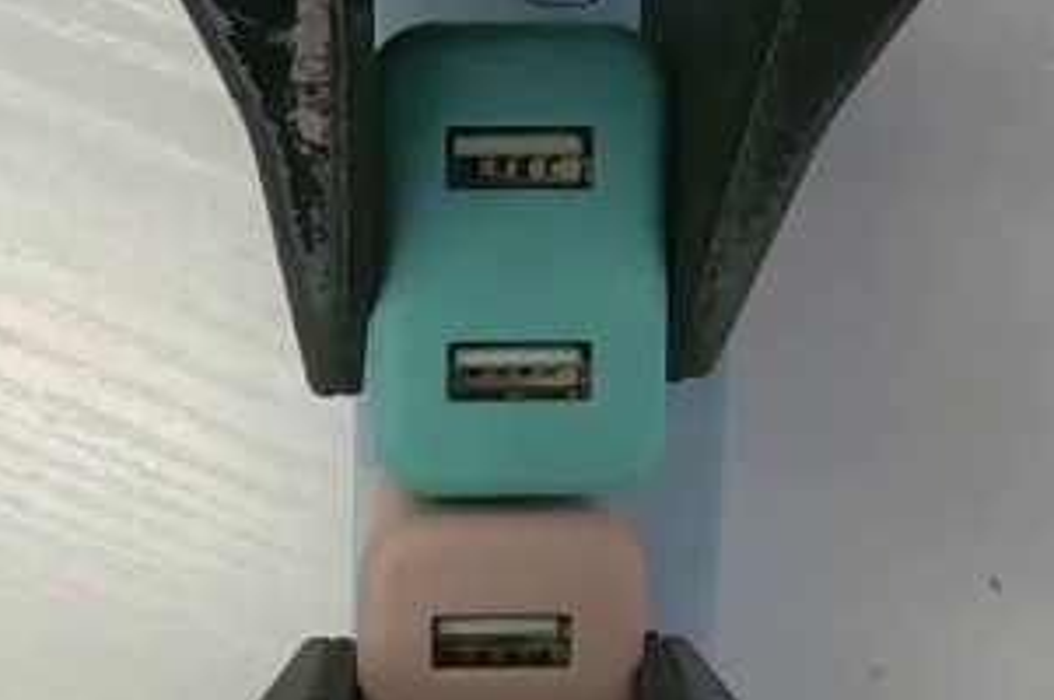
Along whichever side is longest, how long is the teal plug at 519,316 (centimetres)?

3.9 centimetres

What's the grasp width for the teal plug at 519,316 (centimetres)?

2.3 centimetres

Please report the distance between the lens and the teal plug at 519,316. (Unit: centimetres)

12.7 centimetres

